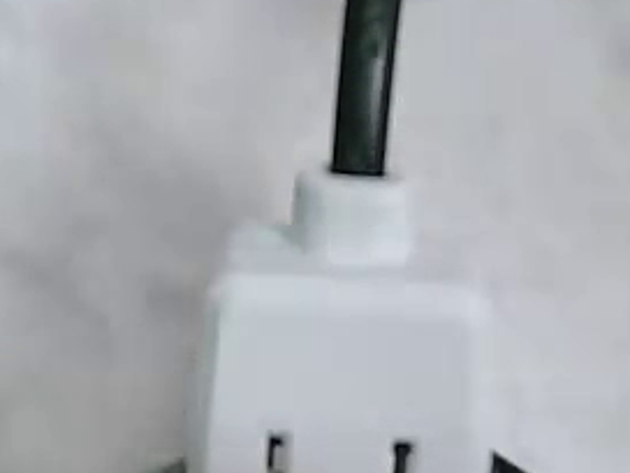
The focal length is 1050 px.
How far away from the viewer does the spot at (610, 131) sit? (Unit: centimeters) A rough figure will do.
14

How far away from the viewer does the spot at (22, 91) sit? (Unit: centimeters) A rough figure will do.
15

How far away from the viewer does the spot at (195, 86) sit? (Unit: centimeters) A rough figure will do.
14

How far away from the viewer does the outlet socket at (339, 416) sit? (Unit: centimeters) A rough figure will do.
10

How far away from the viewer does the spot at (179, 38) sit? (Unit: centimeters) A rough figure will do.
14

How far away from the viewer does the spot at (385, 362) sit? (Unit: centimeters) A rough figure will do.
10

